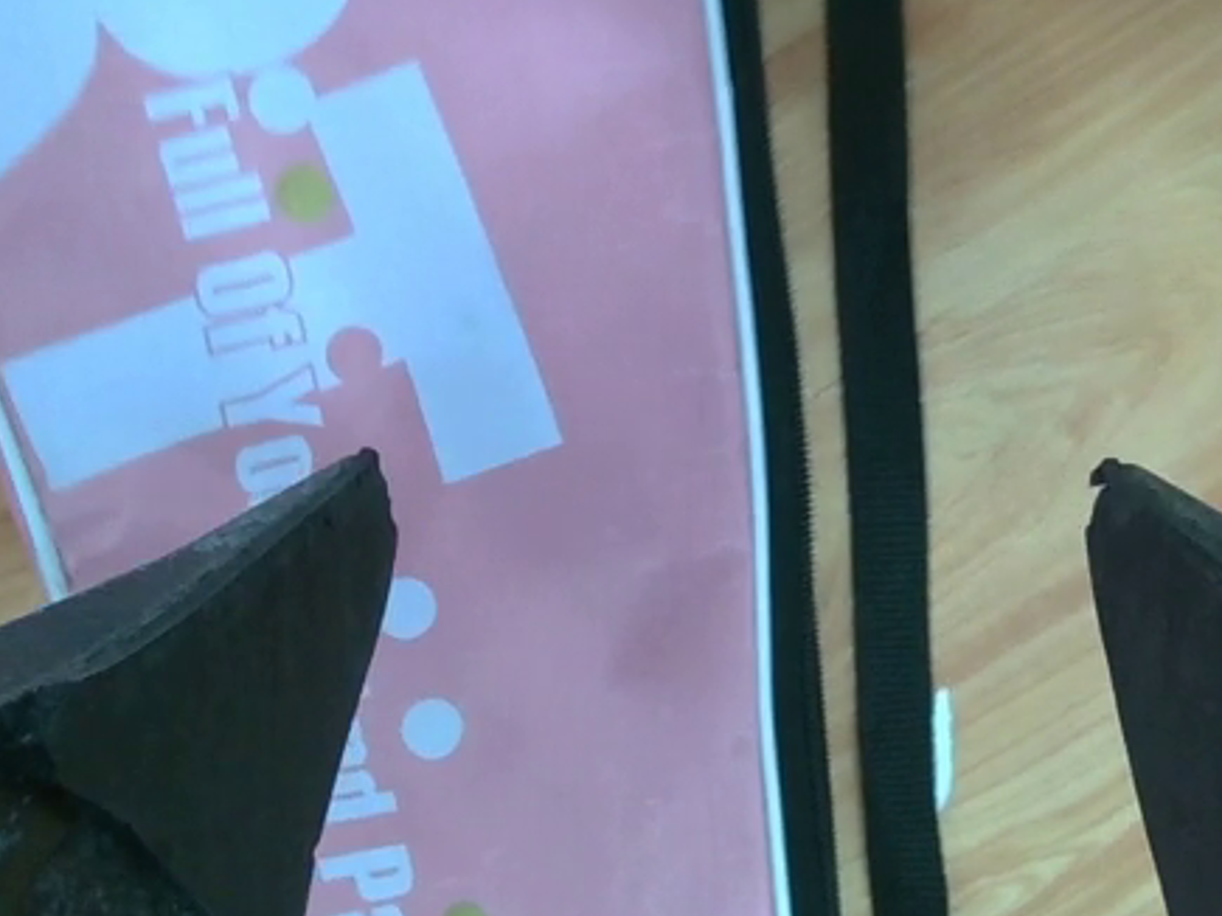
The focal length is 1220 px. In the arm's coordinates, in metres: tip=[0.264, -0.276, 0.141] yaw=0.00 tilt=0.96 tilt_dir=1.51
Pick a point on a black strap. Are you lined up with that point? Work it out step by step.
Black strap: pixel (908, 824)
Spot straight below the gripper: (693, 460)
Offset right in the image ~ 0.054 m
Offset up in the image ~ -0.085 m
Image right, in the arm's axes = (cos(yaw), sin(yaw)) = (cos(0.00), sin(0.00)) = (1.000, 0.000)
Image up, in the arm's axes = (-sin(yaw), cos(yaw)) = (0.000, 1.000)
Move = offset right * image right + offset up * image up = 0.054 * (1.000, 0.000) + (-0.085) * (0.000, 1.000) = (0.054, -0.085) m
New position = tip + move = (0.264, -0.276) + (0.054, -0.085) = (0.318, -0.361) m
Length of the move = sqrt(0.054**2 + (-0.085)**2) = 0.101 m
Lined up (within 0.02 m)? 0.101 >= 0.02, so no
